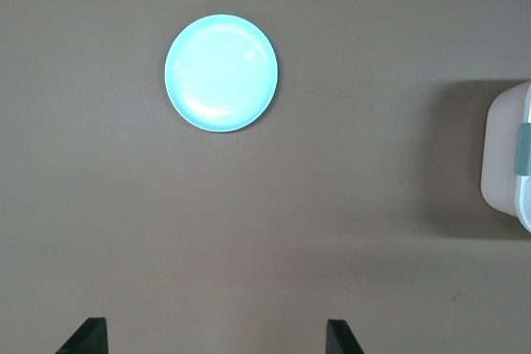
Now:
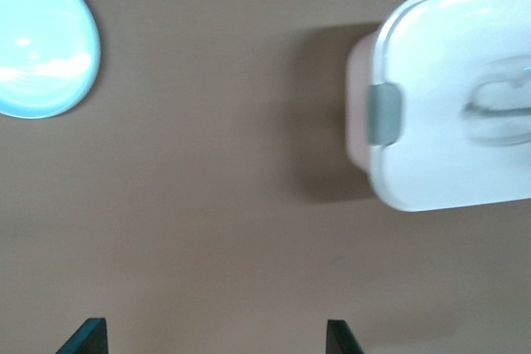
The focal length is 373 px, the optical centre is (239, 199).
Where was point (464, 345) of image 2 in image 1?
out of view
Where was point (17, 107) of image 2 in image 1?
[204, 122]
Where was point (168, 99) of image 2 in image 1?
[322, 128]
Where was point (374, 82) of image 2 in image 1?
[528, 120]
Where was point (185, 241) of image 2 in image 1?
[315, 255]
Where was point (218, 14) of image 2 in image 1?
[375, 64]
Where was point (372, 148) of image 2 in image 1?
[520, 178]
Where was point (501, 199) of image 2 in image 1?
out of view
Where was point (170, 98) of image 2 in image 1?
[324, 128]
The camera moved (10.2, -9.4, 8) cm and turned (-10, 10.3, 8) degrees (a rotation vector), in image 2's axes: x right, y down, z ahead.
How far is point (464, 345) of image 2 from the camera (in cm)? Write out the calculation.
In image 1: out of view, so can't triangulate
Depth ≈ 71.2 cm
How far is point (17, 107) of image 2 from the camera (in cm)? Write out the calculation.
In image 1: (204, 122)
Lens distortion: small
Corrected for the turn = (204, 122) rotated by (10, -10.3, -8) degrees = (114, 58)
Parallax in x = 114 − 17 = 97 px
Pixels from centre = 114 − 239 = -125 px
Depth = (focal length × move right − pixels from centre × move ahead) / parallax = (373 × 10.2 − (-125) × 8) / 97 = (3804.6 − (-1000)) / 97 = 4804.6 / 97 = 49.5 cm
